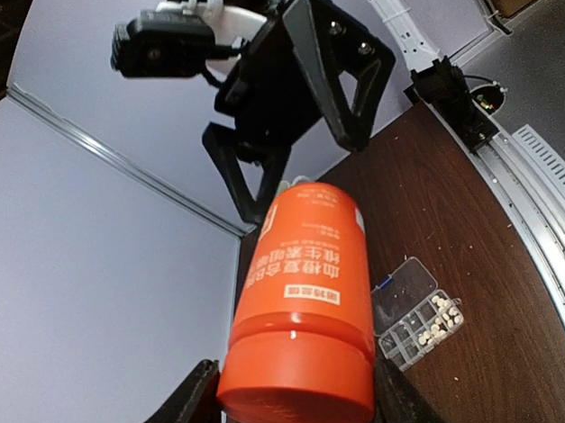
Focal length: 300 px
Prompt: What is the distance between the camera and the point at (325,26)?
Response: 126mm

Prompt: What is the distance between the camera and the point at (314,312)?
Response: 85mm

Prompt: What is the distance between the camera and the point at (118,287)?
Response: 664mm

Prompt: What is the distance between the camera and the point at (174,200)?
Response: 950mm

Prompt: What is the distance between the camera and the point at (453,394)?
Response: 300mm

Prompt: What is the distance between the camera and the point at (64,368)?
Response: 463mm

